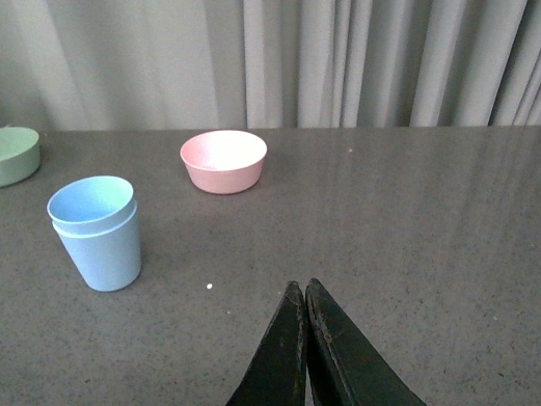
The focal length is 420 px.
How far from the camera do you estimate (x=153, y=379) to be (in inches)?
13.13

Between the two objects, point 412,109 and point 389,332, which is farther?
point 412,109

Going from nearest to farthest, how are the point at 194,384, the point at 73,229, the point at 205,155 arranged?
the point at 194,384, the point at 73,229, the point at 205,155

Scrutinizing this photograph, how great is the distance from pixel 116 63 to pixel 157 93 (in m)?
0.08

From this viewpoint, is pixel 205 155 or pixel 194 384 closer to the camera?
pixel 194 384

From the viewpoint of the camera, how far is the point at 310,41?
64.7 cm

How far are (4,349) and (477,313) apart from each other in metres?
0.43

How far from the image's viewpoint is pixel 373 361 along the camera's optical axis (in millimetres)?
71

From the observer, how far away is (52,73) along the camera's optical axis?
2.223 feet

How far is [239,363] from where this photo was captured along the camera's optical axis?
346 mm

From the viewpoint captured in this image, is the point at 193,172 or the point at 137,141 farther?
the point at 137,141

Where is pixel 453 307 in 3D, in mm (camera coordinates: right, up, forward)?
(176, -101, 397)

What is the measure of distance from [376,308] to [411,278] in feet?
0.20

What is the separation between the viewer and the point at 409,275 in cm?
43.5

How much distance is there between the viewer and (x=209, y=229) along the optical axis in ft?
1.63

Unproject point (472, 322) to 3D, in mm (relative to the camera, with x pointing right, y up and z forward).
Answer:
(188, -111, 383)

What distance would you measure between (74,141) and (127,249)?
39.6 cm

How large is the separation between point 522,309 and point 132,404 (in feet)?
1.18

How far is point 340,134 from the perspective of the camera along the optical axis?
733mm

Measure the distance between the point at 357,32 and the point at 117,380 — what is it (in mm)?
568

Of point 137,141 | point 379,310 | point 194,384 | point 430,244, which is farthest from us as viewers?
point 137,141

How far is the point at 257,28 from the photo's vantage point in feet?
2.10

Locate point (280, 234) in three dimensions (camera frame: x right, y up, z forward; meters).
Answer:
(0.012, -0.037, 0.490)
